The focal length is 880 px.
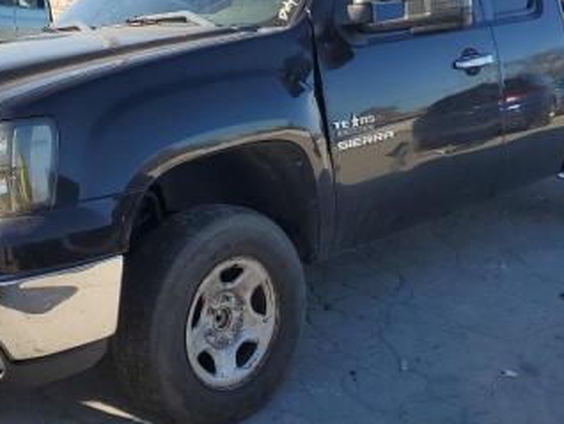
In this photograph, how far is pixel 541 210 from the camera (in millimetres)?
6249

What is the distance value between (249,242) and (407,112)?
3.48 feet

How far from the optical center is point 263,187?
11.3ft

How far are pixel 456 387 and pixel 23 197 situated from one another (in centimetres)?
190

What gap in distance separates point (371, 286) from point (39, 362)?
235 cm

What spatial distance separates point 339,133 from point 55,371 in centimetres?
144

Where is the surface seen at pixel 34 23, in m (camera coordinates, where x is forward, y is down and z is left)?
(10.08, -2.21, 2.91)

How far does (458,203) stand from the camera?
167 inches

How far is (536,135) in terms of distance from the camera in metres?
4.61

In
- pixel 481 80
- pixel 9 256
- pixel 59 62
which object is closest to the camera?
pixel 9 256

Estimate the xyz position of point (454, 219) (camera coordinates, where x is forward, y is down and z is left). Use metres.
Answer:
(5.93, 0.04, -1.14)

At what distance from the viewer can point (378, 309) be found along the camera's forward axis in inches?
172

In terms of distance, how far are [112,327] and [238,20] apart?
1448mm

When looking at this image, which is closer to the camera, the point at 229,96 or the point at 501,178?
the point at 229,96

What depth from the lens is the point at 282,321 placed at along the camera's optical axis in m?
3.30

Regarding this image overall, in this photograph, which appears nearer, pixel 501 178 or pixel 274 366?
pixel 274 366

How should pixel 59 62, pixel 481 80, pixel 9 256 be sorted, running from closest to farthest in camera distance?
pixel 9 256
pixel 59 62
pixel 481 80

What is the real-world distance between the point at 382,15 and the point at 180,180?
3.76 ft

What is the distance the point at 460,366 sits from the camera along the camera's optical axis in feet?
12.3

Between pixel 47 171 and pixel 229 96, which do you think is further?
pixel 229 96

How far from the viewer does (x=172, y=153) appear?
285 cm

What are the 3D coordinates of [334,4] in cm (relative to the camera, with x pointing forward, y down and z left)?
(356, -84, -21)

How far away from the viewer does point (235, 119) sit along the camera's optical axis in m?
3.04
